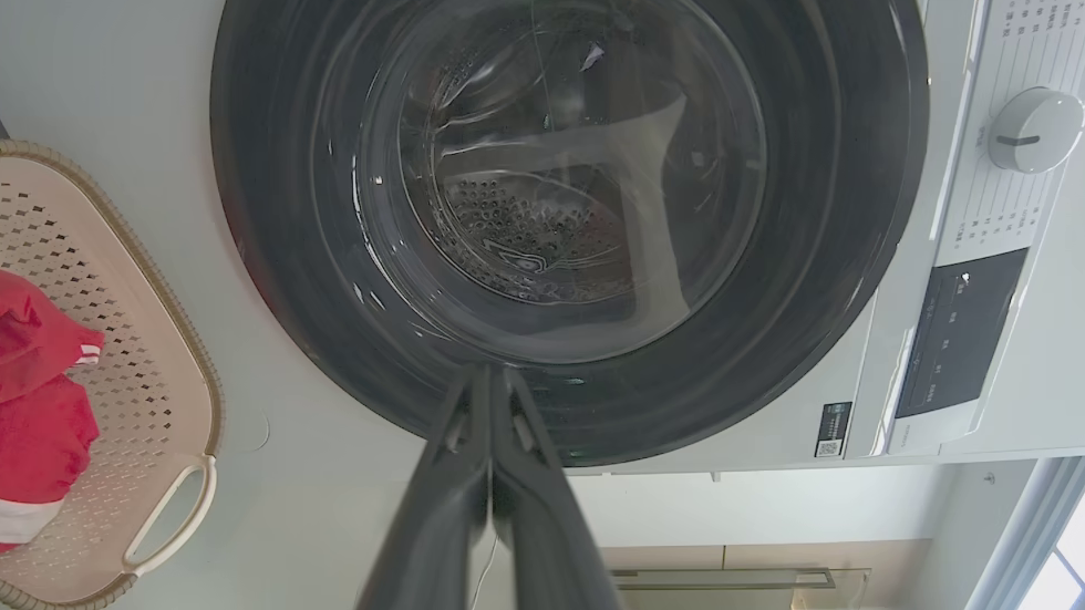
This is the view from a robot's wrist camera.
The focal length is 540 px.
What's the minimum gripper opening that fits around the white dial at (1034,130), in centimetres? 4.9
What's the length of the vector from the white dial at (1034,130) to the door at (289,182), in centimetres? 46.4
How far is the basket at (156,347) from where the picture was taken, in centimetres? 44.0
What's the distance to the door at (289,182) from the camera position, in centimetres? 37.2
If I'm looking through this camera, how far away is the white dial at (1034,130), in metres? 0.304
